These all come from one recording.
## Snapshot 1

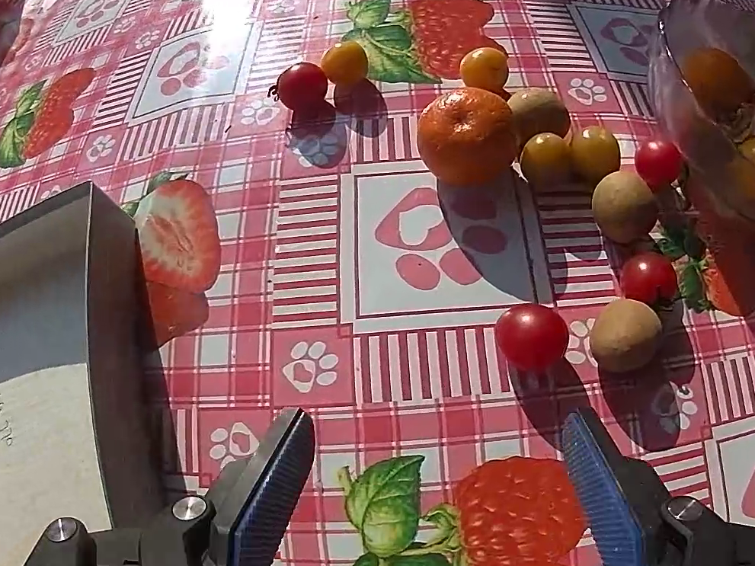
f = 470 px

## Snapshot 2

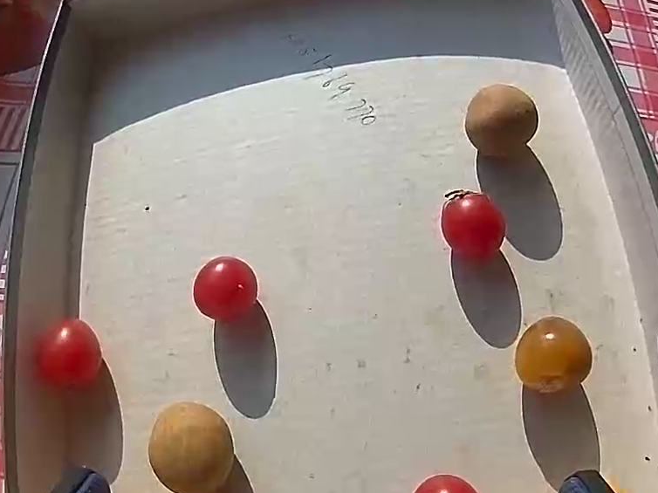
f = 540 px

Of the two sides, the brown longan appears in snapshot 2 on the left.
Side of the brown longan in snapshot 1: right.
